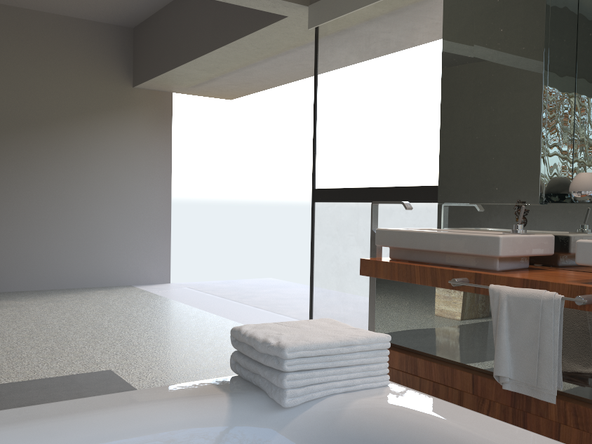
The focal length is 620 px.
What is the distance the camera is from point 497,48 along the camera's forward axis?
114 inches

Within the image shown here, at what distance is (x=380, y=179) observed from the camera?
6214mm

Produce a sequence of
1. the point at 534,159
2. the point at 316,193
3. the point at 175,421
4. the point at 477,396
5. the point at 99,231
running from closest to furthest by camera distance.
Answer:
the point at 175,421 → the point at 477,396 → the point at 534,159 → the point at 316,193 → the point at 99,231

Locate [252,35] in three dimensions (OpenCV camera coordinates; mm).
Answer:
(-348, -1484, 4979)

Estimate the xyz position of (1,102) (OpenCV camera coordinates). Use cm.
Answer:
(-306, -125, 656)

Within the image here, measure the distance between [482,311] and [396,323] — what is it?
1.69 ft

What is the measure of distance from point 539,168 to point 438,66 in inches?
133

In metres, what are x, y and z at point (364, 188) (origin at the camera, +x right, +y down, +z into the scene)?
(0.42, -0.21, 3.85)

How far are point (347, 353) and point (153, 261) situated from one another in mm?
6294

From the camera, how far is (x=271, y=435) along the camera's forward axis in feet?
4.58

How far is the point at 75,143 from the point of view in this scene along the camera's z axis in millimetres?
6976

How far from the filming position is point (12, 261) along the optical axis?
21.9 ft

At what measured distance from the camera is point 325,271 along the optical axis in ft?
22.3

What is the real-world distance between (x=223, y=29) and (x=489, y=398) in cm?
402

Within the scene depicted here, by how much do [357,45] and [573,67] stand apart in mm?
7195

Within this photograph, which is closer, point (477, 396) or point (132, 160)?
point (477, 396)

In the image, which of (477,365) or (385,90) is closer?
(477,365)

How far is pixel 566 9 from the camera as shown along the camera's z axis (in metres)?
2.75

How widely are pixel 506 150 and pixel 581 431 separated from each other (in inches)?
51.3

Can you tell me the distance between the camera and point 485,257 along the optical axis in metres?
2.51

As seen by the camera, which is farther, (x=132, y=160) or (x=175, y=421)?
(x=132, y=160)

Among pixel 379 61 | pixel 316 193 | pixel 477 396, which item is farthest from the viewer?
pixel 379 61

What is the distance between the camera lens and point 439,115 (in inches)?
226
